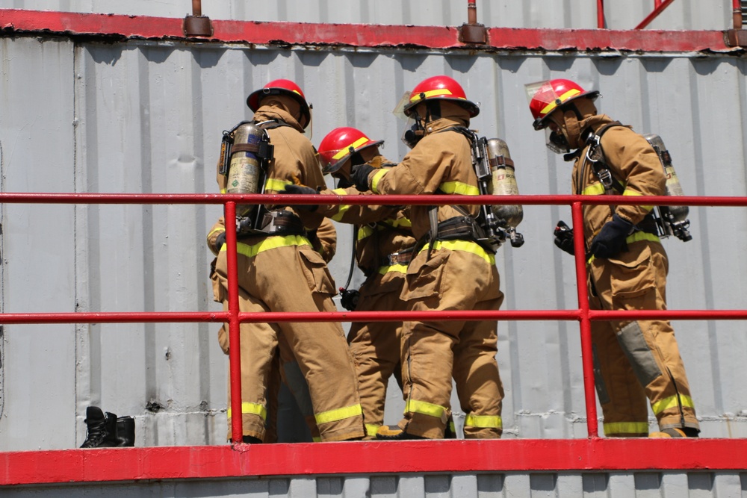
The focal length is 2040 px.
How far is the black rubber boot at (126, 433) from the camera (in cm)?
1043.7
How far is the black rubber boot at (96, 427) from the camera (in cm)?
1039.1
